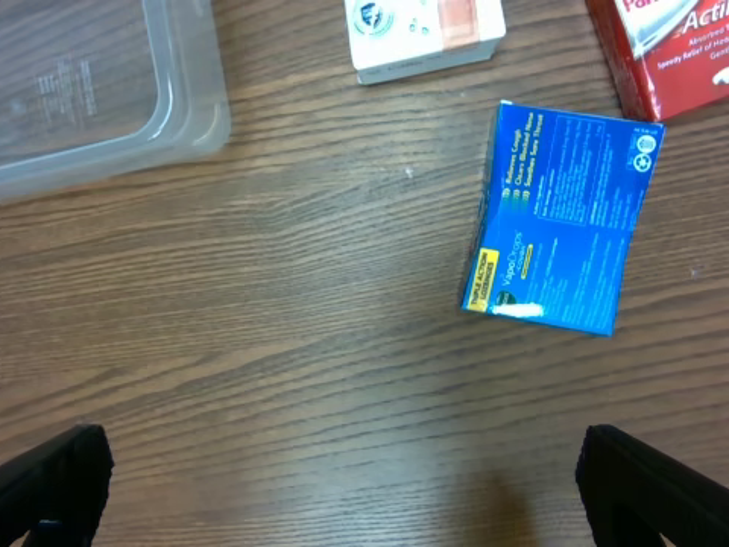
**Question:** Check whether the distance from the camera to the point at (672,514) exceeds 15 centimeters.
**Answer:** no

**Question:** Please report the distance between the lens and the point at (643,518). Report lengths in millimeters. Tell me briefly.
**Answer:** From where the picture was taken, the point at (643,518) is about 77 millimeters away.

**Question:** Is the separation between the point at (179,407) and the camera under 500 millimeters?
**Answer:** yes

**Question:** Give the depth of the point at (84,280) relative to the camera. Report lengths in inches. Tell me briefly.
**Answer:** The distance from the camera to the point at (84,280) is 13.0 inches.

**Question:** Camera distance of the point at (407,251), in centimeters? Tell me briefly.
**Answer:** From the viewpoint of this photo, the point at (407,251) is 30.3 centimeters away.

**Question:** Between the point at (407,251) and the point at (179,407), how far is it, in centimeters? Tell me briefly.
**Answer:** The point at (179,407) and the point at (407,251) sit about 18.9 centimeters from each other.

